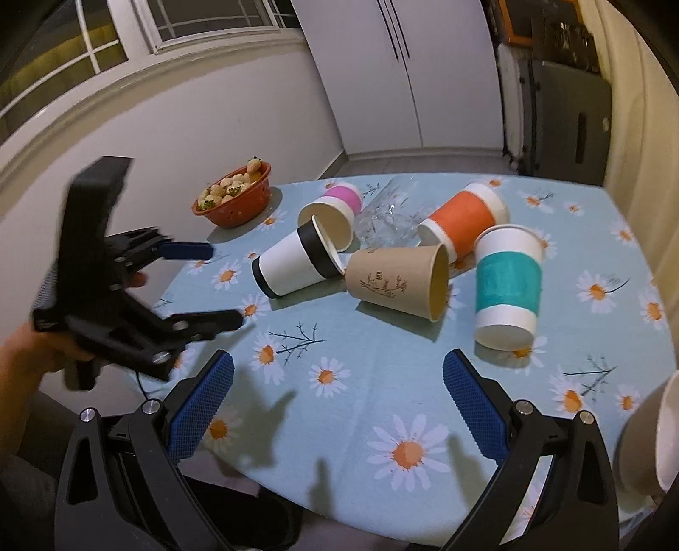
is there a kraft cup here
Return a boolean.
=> True
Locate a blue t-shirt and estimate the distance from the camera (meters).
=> I don't see a blue t-shirt.
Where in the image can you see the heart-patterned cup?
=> I can't tell, because I don't see any heart-patterned cup.
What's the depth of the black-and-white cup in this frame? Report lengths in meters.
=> I'd estimate 0.278 metres.
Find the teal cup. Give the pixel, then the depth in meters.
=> x=506, y=286, 0.169 metres
